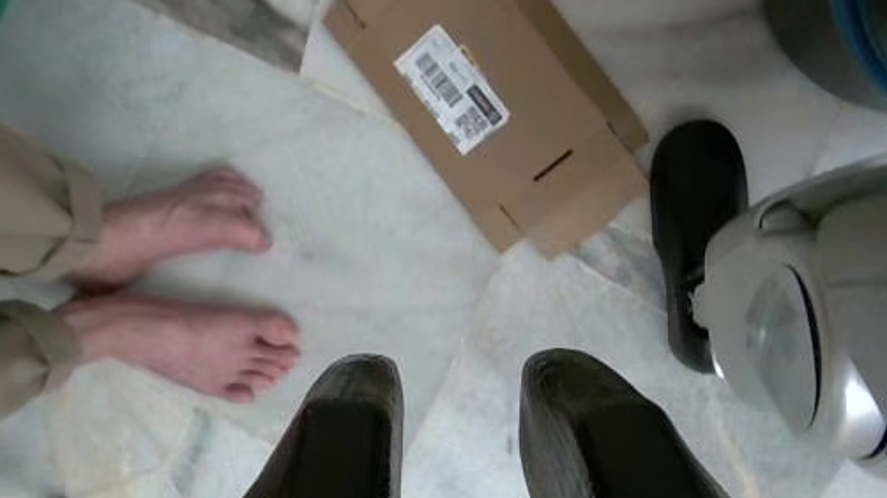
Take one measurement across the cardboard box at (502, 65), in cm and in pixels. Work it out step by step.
Actual size ≈ 15.2 cm
Edges: (411, 136), (563, 19)
Size in the image = √((563 - 411)² + (136 - 19)²) = 192 px
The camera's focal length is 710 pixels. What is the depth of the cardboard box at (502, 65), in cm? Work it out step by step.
Depth = focal length · actual size / size in the image = 710 · 15.2 / 192 = 56.2 cm
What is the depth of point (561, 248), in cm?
60.1
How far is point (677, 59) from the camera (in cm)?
55.5
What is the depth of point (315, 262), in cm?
66.1
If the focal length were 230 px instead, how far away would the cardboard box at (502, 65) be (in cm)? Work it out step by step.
Depth = focal length · actual size / size in the image = 230 · 15.2 / 192 = 18.2 cm
